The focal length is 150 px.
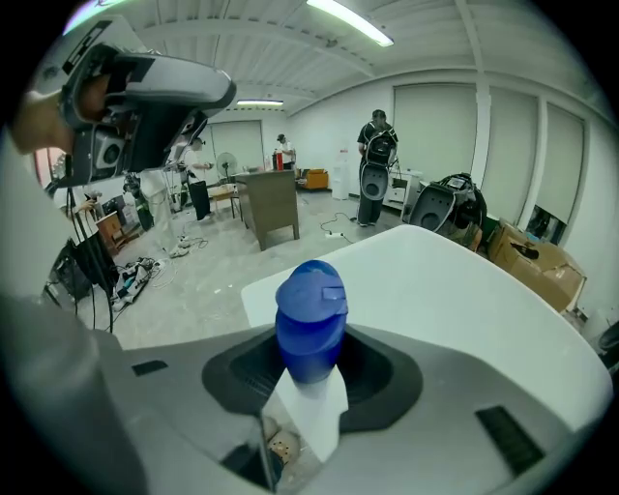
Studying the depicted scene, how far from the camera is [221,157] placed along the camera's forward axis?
12.825 feet

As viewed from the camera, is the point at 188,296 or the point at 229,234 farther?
the point at 229,234

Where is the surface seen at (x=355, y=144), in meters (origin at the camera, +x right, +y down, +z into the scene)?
(1.130, -2.710, 3.180)

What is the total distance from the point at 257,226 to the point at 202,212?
6.946 ft

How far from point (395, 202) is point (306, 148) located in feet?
12.91

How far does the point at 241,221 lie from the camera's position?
2452mm

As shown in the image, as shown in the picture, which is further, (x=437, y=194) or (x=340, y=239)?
(x=340, y=239)

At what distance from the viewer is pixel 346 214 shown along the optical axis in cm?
268.2

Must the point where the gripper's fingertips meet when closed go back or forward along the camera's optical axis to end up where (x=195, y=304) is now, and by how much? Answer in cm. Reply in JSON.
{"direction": "forward", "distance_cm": 86.3}

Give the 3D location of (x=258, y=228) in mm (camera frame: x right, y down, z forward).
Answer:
(-551, -229, 1479)

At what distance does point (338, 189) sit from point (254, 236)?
8.558 ft

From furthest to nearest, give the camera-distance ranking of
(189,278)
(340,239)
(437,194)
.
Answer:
(340,239) → (189,278) → (437,194)

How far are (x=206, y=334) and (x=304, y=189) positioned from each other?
4.85 m

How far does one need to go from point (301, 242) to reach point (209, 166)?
246.8 cm

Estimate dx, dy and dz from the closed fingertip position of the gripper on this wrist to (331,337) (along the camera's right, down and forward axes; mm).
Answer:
(17, -8, -38)

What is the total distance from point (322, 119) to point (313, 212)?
3.38 m

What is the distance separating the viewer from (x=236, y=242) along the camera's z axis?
1.82 meters

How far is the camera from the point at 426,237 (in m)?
0.52

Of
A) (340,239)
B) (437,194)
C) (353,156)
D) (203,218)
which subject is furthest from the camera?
(353,156)

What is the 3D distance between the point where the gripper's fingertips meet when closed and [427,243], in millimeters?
641

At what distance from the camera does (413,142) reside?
2.20m

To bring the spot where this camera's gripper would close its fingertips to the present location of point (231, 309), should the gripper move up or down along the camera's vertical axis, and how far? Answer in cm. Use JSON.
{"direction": "down", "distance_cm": 38.7}

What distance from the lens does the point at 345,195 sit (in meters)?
3.72

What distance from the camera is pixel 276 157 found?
1.44 metres

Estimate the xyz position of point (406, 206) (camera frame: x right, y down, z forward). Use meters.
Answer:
(1.763, -0.814, 2.365)

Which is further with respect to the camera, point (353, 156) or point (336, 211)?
point (353, 156)

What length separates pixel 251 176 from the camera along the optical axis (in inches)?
45.87
